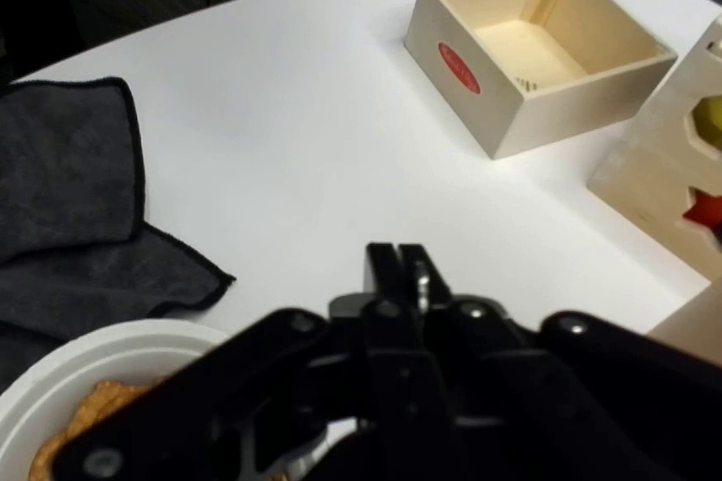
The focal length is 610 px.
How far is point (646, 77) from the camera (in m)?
0.422
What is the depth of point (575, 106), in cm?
41.7
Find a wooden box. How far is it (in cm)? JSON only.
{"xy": [544, 64], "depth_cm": 49.4}
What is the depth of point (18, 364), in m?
0.315
